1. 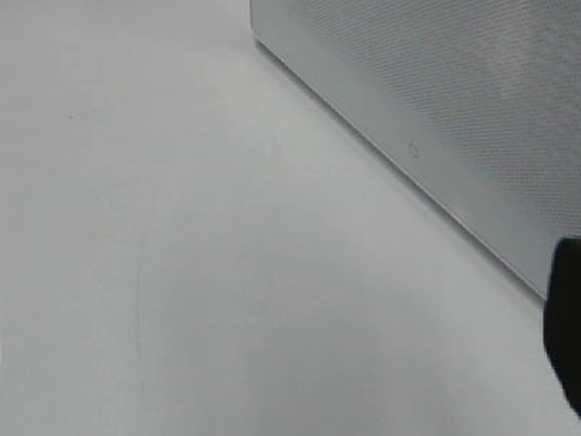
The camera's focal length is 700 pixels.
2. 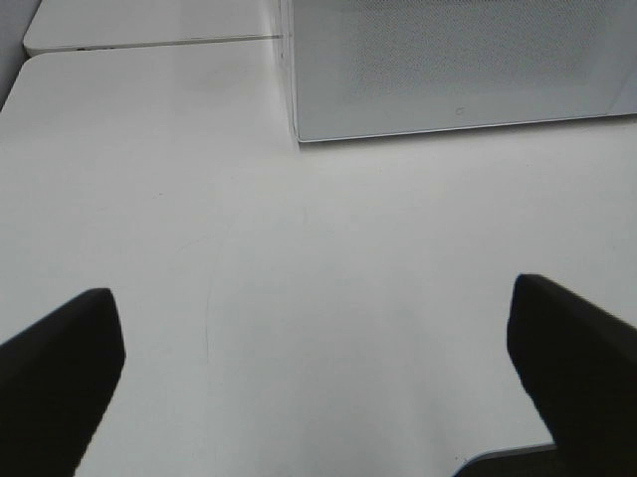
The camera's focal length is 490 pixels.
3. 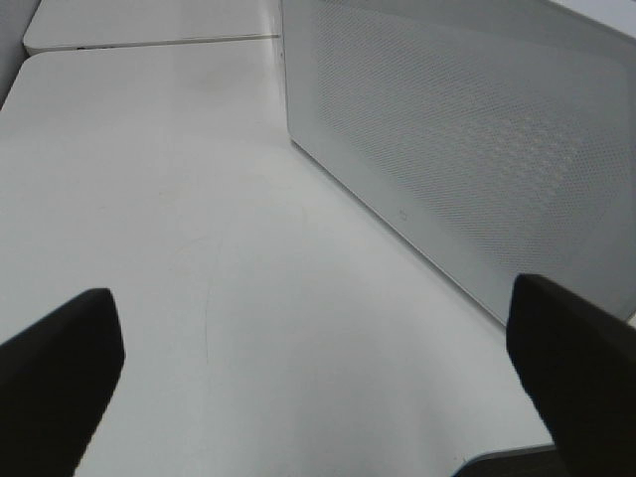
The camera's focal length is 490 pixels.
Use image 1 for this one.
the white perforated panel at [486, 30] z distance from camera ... 331 mm.
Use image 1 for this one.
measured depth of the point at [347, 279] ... 422 mm.
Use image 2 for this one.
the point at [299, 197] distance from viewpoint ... 505 mm.
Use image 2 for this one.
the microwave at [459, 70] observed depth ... 491 mm.
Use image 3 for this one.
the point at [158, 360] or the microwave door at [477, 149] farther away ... The point at [158, 360].
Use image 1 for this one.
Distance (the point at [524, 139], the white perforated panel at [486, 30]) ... 57 mm.
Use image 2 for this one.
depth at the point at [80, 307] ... 106 mm.
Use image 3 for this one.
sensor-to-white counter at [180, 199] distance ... 497 mm.
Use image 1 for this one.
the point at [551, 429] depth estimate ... 370 mm.
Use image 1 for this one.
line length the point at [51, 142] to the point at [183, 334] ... 184 mm.
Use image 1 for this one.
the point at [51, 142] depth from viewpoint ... 492 mm.
